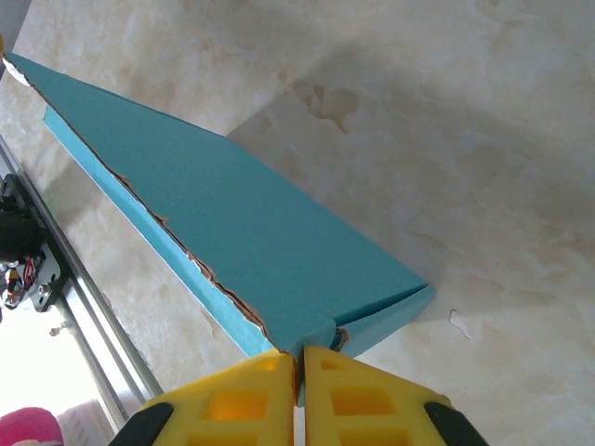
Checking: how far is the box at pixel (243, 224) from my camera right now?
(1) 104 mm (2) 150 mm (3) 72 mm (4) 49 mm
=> (2) 150 mm
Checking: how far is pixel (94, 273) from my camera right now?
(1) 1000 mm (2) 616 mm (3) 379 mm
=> (3) 379 mm
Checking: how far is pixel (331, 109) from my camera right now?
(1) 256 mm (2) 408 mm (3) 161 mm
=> (1) 256 mm
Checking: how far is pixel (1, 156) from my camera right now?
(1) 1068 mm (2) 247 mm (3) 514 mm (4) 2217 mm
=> (3) 514 mm
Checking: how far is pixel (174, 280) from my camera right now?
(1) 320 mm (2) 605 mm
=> (1) 320 mm
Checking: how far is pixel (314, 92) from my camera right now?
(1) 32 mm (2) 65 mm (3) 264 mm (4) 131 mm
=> (3) 264 mm
